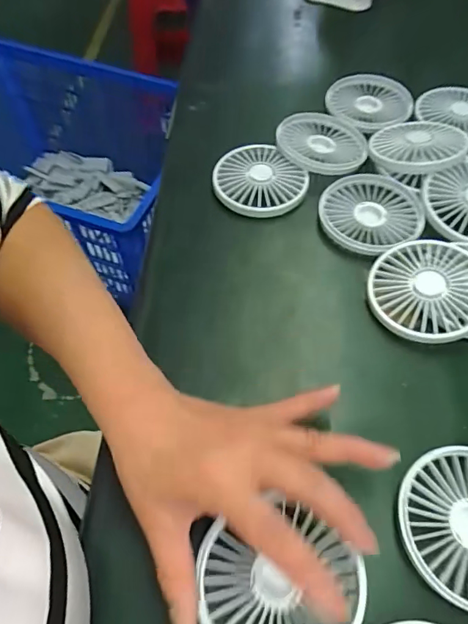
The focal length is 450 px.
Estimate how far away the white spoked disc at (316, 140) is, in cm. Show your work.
Opposite edges: (279, 124), (362, 164)
Physical size ~ 9.4 cm
Apparent size = sqrt((362 - 279)**2 + (164 - 124)**2) = 92 px
Distance = focal length * physical size / apparent size = 450 * 9.4 / 92 = 46.0 cm
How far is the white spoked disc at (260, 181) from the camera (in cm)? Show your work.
Opposite edges: (211, 181), (309, 181)
Physical size ~ 9.3 cm
Apparent size = 309 - 211 = 98 px
Distance = focal length * physical size / apparent size = 450 * 9.3 / 98 = 42.7 cm
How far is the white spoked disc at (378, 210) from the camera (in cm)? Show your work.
Opposite edges: (317, 215), (425, 215)
Physical size ~ 9.8 cm
Apparent size = 425 - 317 = 108 px
Distance = focal length * physical size / apparent size = 450 * 9.8 / 108 = 40.8 cm
